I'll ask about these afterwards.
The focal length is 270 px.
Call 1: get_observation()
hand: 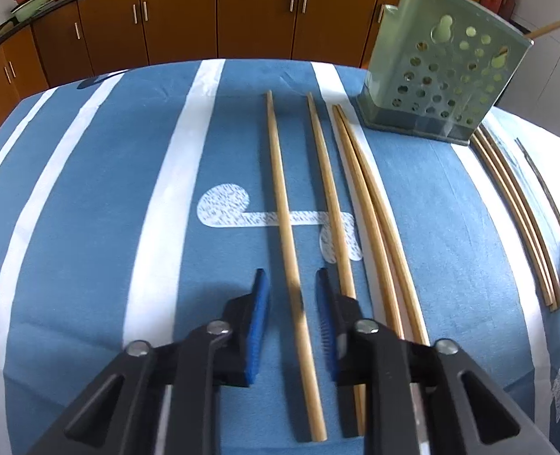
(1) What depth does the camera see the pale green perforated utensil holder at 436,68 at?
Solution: 0.155 meters
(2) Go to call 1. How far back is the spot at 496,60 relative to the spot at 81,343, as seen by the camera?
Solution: 0.025 meters
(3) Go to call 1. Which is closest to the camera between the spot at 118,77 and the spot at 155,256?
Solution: The spot at 155,256
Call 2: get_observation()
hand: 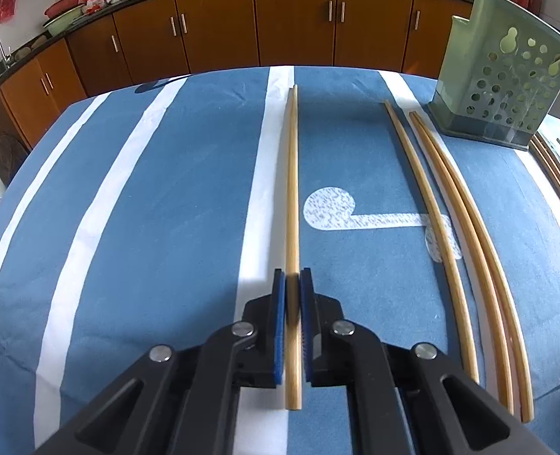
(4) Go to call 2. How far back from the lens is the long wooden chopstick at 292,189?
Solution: 0.161 meters
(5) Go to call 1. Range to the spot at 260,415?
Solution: 0.101 meters
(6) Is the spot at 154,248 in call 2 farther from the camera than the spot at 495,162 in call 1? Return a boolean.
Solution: False
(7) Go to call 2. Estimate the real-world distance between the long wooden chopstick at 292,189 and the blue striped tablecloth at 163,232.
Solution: 0.084 meters
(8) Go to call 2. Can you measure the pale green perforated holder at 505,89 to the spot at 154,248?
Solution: 0.300 meters
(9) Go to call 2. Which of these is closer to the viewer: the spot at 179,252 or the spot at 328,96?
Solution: The spot at 179,252
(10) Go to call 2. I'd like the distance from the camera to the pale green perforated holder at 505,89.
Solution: 0.144 meters
